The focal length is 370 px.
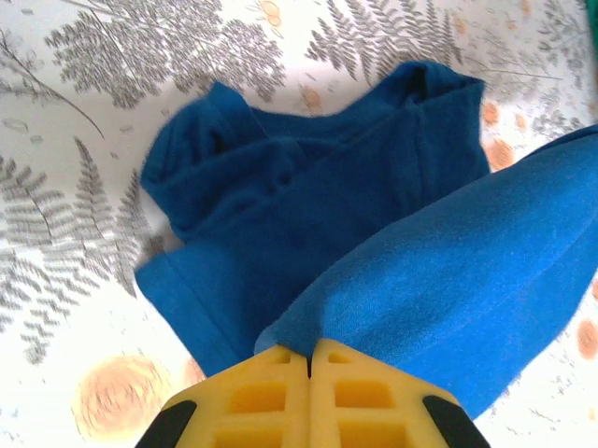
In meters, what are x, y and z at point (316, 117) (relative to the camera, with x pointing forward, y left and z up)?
(0.228, -0.009, 0.067)

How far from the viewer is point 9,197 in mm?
153

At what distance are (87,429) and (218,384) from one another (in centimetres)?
13.1

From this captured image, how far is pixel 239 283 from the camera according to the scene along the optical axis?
0.588ft

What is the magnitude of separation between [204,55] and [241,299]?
13.5 cm

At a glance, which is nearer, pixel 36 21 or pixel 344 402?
pixel 344 402

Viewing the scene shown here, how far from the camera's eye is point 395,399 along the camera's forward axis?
0.063 m

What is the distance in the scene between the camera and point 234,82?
208 millimetres

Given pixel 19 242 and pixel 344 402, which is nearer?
pixel 344 402

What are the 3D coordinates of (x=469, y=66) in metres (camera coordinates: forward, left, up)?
(0.313, -0.145, 0.137)

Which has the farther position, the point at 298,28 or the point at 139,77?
the point at 298,28

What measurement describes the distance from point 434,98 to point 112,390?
25.8 cm

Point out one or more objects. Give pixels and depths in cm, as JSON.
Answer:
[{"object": "blue cloth", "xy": [439, 281], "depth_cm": 11.3}]

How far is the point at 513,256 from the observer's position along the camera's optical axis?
0.121 meters

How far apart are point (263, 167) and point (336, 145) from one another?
0.052 meters

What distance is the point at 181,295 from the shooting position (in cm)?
17.3

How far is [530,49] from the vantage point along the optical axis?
0.363 m

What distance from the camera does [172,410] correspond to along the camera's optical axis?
61 millimetres
